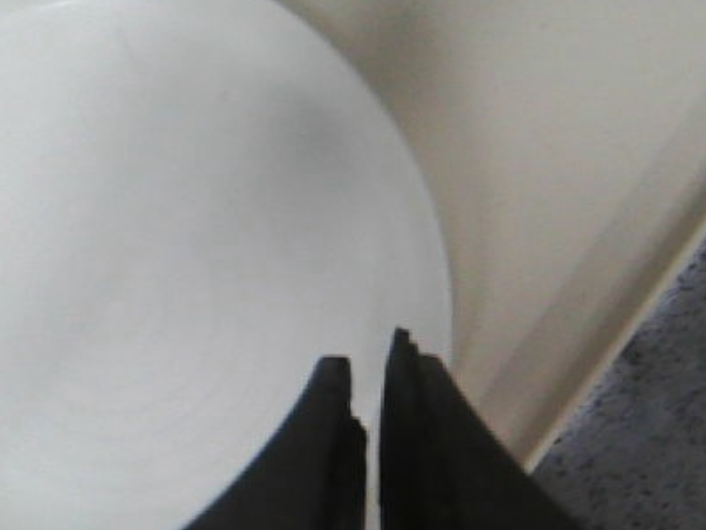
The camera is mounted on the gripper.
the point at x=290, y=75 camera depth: 21.2 cm
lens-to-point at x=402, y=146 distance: 20.1 cm
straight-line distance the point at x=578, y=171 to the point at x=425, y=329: 5.6 cm
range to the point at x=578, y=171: 21.9 cm
